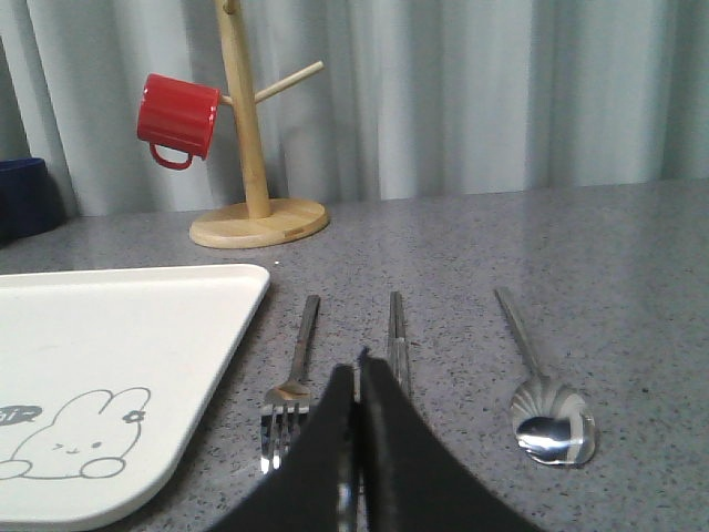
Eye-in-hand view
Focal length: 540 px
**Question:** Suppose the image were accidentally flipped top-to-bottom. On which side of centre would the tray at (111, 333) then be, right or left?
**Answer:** left

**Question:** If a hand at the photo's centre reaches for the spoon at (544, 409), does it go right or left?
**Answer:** right

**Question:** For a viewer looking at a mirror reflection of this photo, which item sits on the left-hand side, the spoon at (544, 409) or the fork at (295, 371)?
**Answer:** the spoon

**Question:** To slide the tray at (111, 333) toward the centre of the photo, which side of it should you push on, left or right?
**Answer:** left

